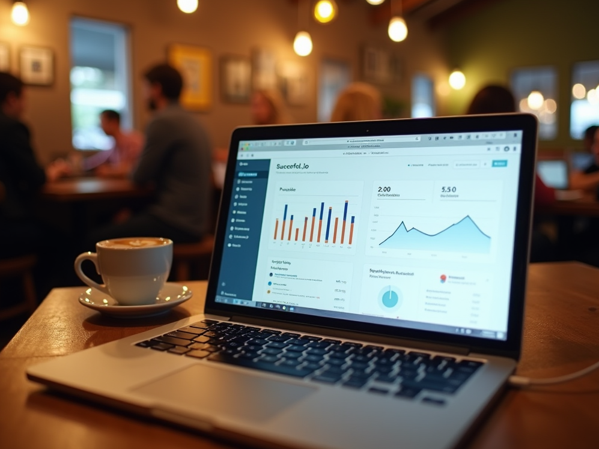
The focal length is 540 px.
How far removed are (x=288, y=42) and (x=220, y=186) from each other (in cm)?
335

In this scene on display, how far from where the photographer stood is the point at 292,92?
6.38 meters

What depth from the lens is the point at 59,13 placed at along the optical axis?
14.4 ft

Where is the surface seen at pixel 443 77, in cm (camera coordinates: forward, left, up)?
(869, -230, 235)

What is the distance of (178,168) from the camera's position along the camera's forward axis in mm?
2616

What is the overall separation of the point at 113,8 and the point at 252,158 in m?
4.63

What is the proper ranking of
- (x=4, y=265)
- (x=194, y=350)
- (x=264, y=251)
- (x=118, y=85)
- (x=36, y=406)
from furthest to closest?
(x=118, y=85)
(x=4, y=265)
(x=264, y=251)
(x=194, y=350)
(x=36, y=406)

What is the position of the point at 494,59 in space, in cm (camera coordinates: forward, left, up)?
(812, -291, 247)

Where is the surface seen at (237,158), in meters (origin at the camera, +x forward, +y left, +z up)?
(0.78, 0.09, 0.10)

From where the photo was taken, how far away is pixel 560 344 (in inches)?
25.8

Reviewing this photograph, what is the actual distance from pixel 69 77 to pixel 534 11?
6322 mm

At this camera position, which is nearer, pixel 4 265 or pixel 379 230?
pixel 379 230

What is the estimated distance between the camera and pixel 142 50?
496cm

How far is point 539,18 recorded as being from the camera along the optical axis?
7586 mm

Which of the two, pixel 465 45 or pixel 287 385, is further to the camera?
pixel 465 45

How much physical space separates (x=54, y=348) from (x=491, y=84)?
7.66 ft

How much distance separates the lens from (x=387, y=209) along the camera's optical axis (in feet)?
2.16

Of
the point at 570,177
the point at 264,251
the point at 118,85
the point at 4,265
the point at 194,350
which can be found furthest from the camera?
the point at 118,85

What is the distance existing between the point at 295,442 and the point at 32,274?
10.4 ft

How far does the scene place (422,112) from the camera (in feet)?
27.6

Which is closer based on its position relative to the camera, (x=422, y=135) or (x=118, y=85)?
(x=422, y=135)

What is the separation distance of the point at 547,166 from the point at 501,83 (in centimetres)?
399

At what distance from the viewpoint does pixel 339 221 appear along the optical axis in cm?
68
